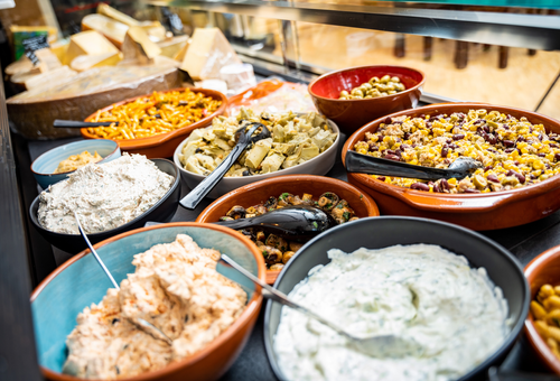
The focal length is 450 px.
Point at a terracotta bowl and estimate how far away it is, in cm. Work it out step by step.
Pixel: (295, 188)
Edges: (198, 215), (364, 193)
Size in pixels = √((364 − 198)² + (215 − 193)²) = 167 px
Actual size ≈ 22.5 cm
Distance from the camera = focal length × actual size / size in pixels = 450 × 22.5 / 167 = 60.6 cm
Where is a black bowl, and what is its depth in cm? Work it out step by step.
Pixel: (140, 221)
Edges: (47, 240), (179, 193)
Size in pixels = √((179 − 47)² + (240 − 193)²) = 140 px
Actual size ≈ 18.3 cm
Distance from the camera = focal length × actual size / size in pixels = 450 × 18.3 / 140 = 58.8 cm
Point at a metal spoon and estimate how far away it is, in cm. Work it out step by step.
Pixel: (356, 342)
Edges: (220, 257), (419, 353)
Size in pixels = √((419 − 220)² + (353 − 257)²) = 221 px
Actual size ≈ 18.8 cm
Distance from the camera = focal length × actual size / size in pixels = 450 × 18.8 / 221 = 38.3 cm
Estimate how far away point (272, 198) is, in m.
0.619
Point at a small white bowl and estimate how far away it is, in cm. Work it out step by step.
Pixel: (240, 182)
Edges: (185, 180), (335, 157)
Size in pixels = √((335 − 185)² + (180 − 157)²) = 152 px
Actual size ≈ 22.3 cm
Distance from the camera = focal length × actual size / size in pixels = 450 × 22.3 / 152 = 66.0 cm
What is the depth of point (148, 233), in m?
0.501
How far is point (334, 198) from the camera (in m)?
0.592
